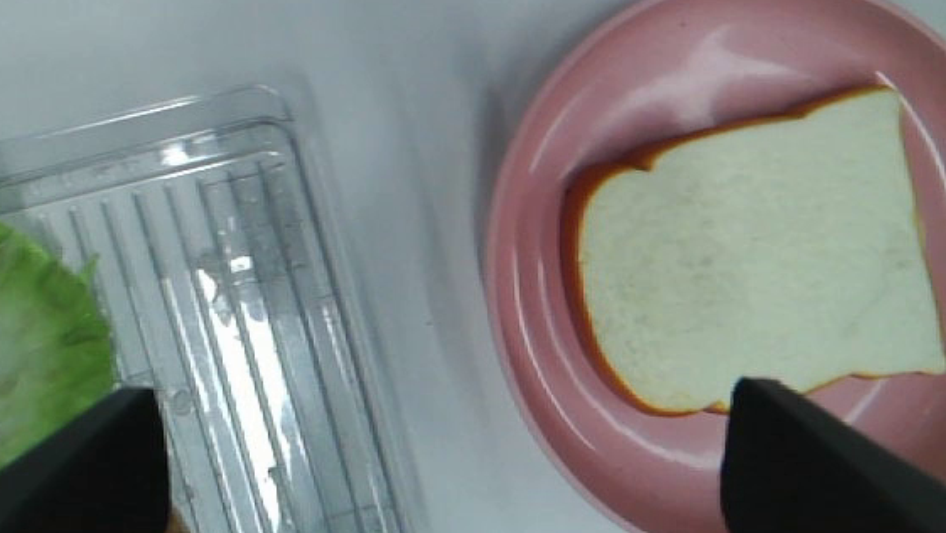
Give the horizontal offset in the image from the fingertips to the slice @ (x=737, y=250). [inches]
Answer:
right 4 inches
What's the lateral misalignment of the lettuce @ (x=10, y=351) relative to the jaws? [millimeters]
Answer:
left 138 millimeters
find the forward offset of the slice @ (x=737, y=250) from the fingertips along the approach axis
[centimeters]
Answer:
17 centimeters
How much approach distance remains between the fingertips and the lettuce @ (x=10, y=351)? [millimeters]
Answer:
140 millimeters
